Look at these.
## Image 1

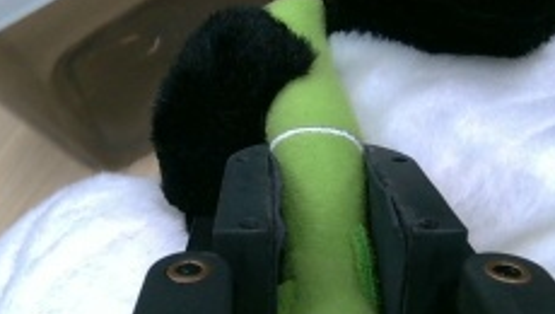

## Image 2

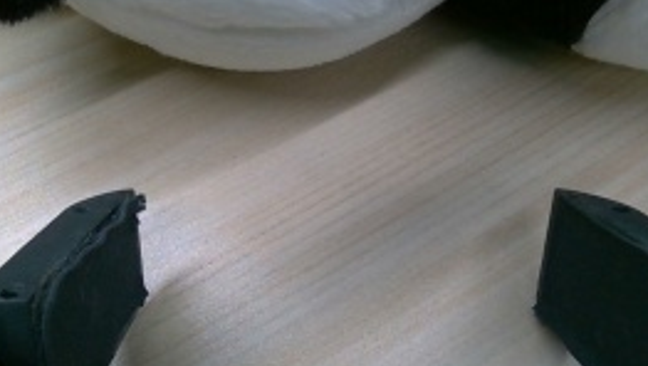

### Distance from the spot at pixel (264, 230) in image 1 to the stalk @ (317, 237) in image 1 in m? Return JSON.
{"result_m": 0.018}

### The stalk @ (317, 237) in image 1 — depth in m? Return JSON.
{"result_m": 0.089}

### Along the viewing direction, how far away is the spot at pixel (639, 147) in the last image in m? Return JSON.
{"result_m": 0.124}

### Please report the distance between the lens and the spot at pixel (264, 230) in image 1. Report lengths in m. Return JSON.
{"result_m": 0.074}

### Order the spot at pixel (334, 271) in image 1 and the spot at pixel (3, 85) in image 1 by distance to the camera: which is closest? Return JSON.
{"result": "spot at pixel (334, 271) in image 1"}

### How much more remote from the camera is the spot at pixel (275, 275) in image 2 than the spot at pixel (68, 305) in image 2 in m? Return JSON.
{"result_m": 0.042}

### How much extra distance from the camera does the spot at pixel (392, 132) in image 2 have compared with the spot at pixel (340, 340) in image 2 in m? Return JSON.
{"result_m": 0.024}

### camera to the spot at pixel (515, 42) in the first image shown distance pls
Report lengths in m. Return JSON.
{"result_m": 0.112}

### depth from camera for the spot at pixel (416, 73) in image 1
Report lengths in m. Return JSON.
{"result_m": 0.120}

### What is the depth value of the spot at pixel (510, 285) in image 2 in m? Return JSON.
{"result_m": 0.108}

